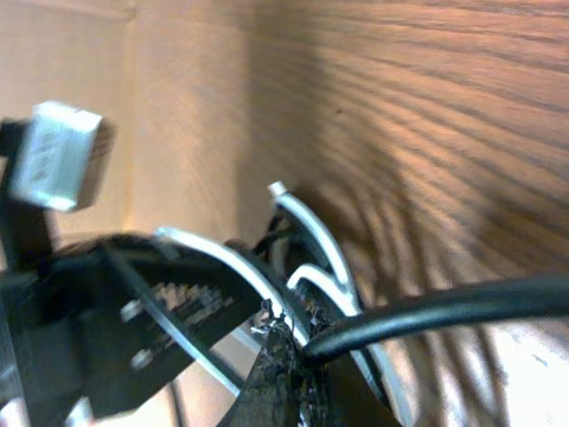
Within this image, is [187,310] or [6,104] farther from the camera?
[6,104]

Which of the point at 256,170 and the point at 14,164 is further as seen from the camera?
the point at 256,170

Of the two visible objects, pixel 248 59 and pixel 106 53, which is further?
pixel 106 53

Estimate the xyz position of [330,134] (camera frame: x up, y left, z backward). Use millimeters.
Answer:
(32, -19, -158)

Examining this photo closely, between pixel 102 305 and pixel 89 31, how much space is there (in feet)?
1.922

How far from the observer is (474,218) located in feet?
0.334

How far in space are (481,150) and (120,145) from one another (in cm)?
67.7

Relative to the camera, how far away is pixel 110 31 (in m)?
0.600

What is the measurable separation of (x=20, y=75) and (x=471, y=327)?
0.686 meters

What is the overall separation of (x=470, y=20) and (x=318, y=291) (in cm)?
11.1

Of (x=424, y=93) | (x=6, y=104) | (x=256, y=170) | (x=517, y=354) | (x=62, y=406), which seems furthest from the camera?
(x=6, y=104)

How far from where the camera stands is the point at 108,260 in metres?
0.153

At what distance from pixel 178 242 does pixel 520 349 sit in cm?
13.3

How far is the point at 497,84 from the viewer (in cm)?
9.5

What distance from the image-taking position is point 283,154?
19.4 cm

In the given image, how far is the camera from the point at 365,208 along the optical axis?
0.463 feet

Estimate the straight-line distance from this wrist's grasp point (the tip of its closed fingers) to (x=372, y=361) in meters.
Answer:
0.046

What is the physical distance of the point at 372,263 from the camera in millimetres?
139

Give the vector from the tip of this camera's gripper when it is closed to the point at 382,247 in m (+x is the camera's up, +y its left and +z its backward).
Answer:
(0.023, -0.032, -0.039)

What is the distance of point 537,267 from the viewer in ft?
0.289

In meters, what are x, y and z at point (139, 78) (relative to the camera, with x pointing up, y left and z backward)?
(0.199, 0.214, -0.571)

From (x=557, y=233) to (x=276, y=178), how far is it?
137mm

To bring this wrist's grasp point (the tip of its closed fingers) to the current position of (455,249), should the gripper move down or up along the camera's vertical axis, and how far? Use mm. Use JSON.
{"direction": "up", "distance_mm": 24}

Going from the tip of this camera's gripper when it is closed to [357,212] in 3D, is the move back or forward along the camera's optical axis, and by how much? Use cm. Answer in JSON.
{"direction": "forward", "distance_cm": 5.0}

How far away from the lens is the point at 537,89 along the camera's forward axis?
0.282ft

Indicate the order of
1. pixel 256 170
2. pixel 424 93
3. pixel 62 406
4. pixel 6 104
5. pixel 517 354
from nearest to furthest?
1. pixel 517 354
2. pixel 424 93
3. pixel 62 406
4. pixel 256 170
5. pixel 6 104

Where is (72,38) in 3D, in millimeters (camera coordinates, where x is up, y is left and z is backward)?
(264, 319, -583)
